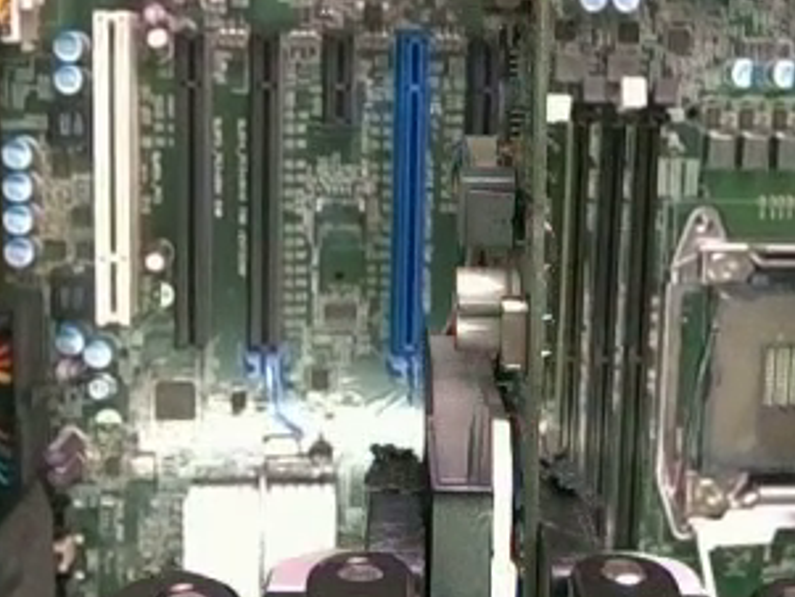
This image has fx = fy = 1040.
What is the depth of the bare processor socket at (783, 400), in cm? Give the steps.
Physical size ≈ 7.9 cm
Edges: (783, 241), (783, 497)
Size in the image = 497 − 241 = 256 px
Distance from the camera = focal length × physical size ÷ size in the image = 1040 × 7.9 ÷ 256 = 32.1 cm
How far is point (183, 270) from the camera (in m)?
0.29
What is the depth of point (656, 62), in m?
0.30
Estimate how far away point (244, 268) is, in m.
0.30
